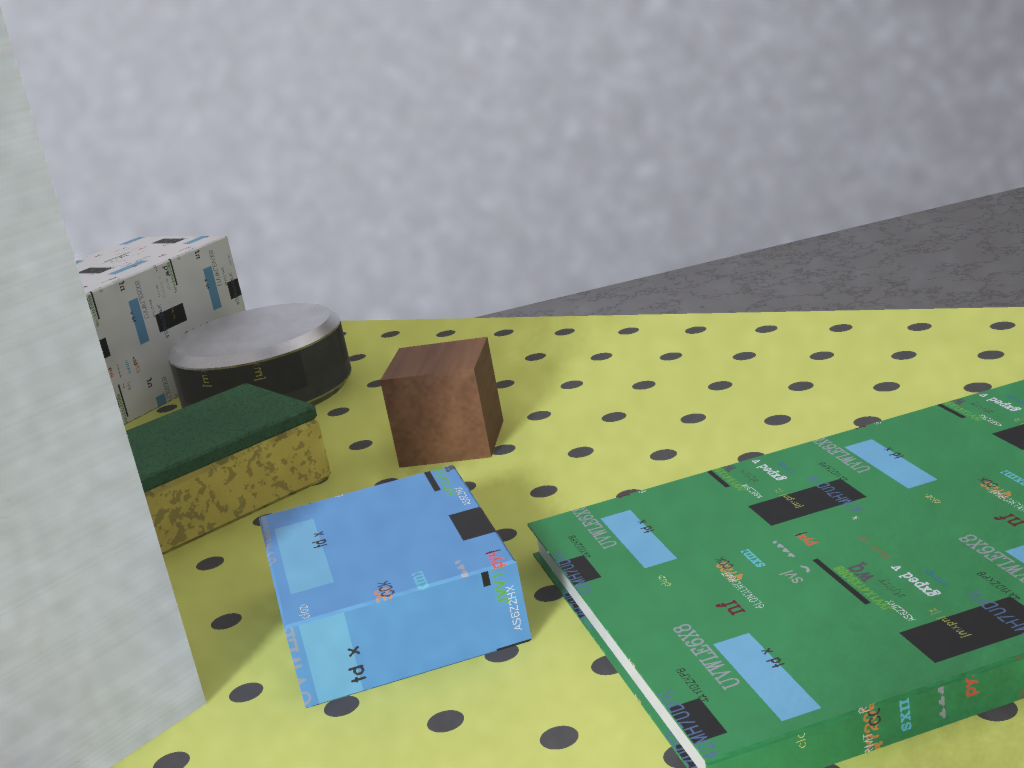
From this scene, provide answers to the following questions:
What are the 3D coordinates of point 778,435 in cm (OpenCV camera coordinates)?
(10.2, 2.0, 51.3)

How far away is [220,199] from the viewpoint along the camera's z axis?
348.4 cm

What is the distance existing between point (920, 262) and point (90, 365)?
3.363 m

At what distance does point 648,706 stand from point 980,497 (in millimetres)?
130

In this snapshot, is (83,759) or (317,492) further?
(317,492)

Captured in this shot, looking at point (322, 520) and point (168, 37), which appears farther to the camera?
point (168, 37)

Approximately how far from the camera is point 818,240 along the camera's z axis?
12.647 ft

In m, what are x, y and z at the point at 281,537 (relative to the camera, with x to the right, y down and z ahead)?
(-0.075, 0.050, 0.437)

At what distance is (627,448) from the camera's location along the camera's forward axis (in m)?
0.526

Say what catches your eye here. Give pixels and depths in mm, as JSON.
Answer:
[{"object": "can", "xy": [264, 354], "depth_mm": 619}, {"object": "block", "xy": [442, 402], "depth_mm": 536}]

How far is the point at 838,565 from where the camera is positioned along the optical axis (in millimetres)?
389

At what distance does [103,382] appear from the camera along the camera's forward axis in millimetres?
365

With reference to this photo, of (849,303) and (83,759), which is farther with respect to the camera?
(849,303)

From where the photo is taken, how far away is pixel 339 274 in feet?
11.859

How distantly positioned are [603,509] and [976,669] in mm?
149

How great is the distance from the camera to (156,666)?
1.271 feet

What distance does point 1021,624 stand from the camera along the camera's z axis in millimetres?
345

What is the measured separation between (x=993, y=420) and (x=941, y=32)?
3.645m
